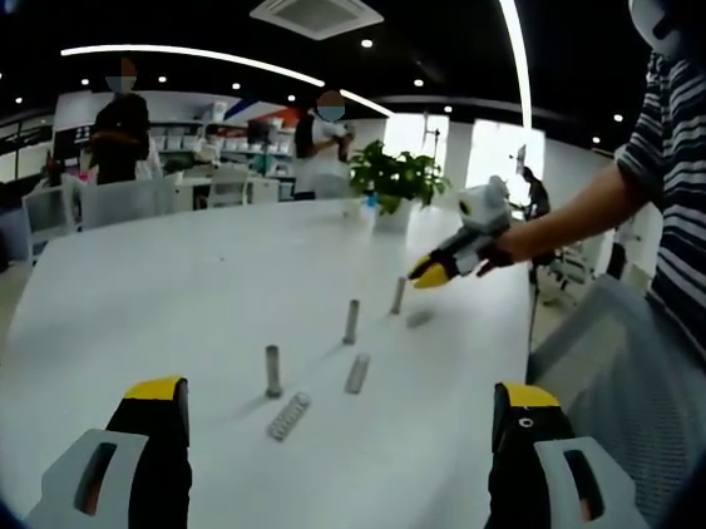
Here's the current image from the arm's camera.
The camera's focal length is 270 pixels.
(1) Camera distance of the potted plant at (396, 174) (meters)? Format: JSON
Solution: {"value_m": 0.92}
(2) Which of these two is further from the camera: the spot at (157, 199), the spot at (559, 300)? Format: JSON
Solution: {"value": "spot at (559, 300)"}
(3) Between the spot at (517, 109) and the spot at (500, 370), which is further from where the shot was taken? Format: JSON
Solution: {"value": "spot at (517, 109)"}
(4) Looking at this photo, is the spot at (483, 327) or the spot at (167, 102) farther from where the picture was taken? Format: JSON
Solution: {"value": "spot at (167, 102)"}
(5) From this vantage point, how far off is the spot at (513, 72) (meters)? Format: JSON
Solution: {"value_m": 2.55}
